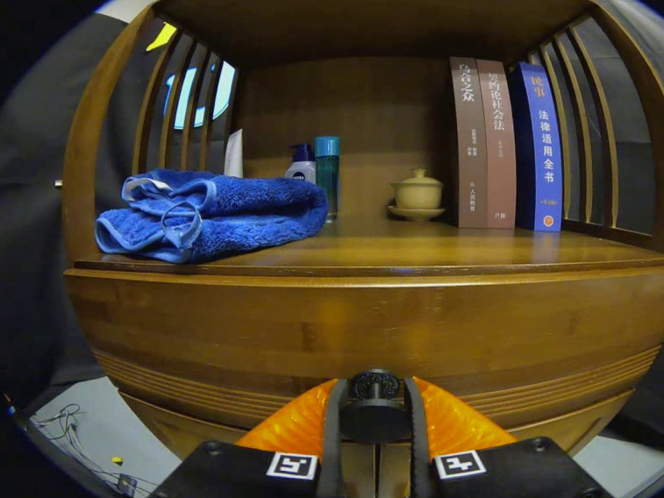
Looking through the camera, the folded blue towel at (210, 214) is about 188 millimeters away.
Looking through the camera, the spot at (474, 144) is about 286 millimeters away.
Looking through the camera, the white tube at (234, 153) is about 419 millimeters away.
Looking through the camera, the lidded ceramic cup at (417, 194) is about 375 millimeters away.
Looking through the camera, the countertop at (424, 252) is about 181 millimeters away.
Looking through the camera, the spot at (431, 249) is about 194 millimeters away.
